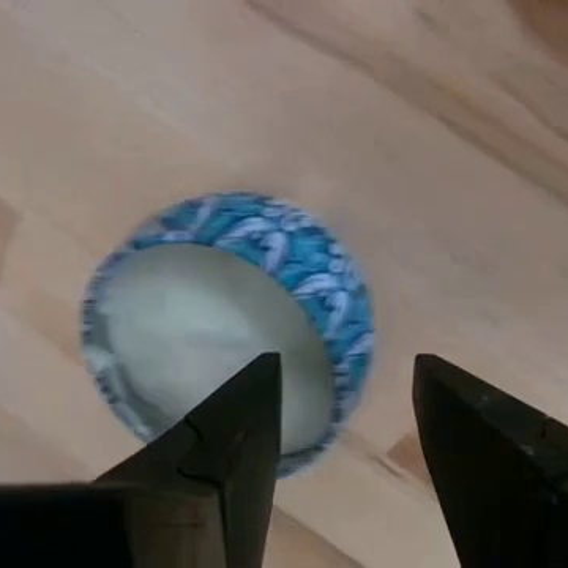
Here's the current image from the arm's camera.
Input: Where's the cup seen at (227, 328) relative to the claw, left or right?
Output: left
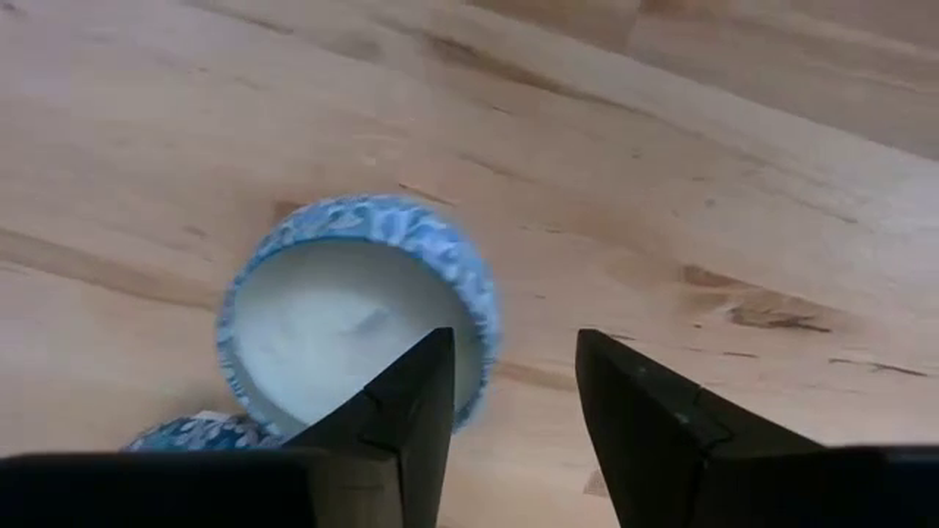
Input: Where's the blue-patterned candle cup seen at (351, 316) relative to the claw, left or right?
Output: left
